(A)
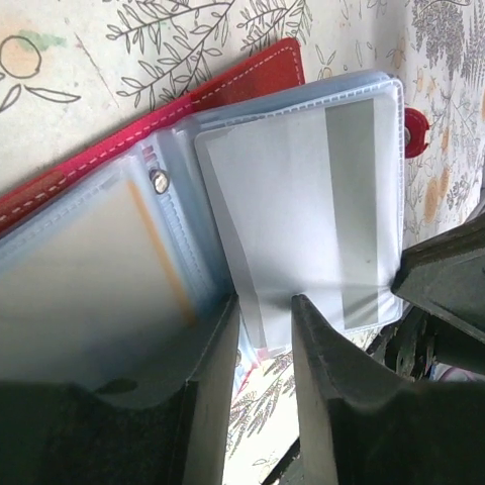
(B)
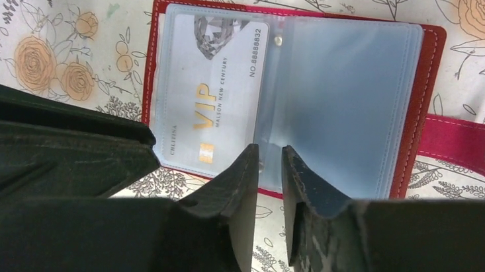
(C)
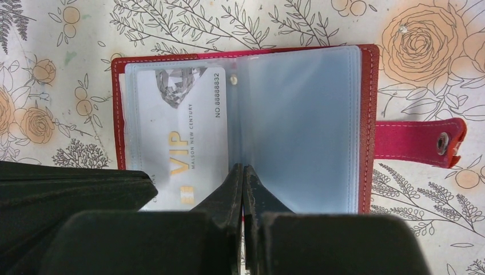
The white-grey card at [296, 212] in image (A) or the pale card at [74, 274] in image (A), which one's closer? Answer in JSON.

{"answer": "pale card"}

